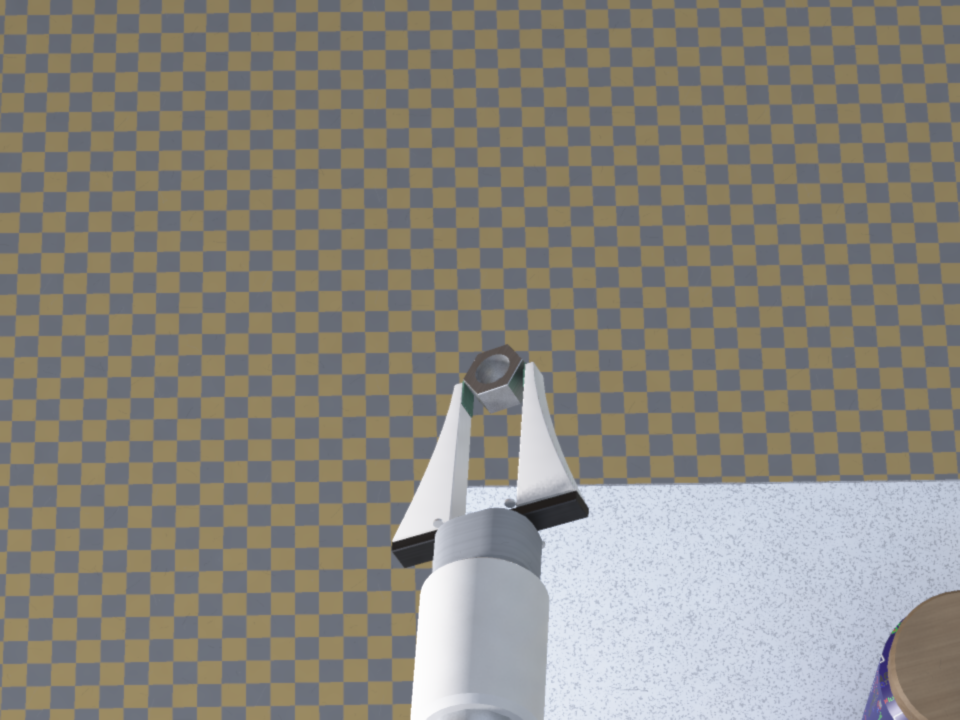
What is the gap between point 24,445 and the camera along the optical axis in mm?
2757

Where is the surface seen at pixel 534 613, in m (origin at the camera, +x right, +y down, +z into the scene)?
(0.023, 0.105, 1.538)

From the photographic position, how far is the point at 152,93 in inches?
113.77

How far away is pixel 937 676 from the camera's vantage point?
177.8cm

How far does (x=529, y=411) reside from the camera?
162.0 cm

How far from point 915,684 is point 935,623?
33 mm

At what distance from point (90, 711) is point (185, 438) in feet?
0.738

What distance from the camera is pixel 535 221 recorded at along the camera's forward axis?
2.845 meters

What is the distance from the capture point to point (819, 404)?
2.781 meters

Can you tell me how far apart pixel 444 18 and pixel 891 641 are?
3.977 ft

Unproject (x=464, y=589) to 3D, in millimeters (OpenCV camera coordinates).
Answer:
(-6, 95, 1535)

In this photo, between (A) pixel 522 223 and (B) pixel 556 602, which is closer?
(B) pixel 556 602

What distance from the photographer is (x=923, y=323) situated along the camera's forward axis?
2.812 meters

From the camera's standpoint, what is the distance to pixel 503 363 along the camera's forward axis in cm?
165.7

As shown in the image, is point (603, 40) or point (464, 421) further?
point (603, 40)

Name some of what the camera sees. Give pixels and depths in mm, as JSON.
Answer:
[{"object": "nut", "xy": [492, 370], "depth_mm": 1660}]

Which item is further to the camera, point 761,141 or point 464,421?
point 761,141

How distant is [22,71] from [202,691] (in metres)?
0.539
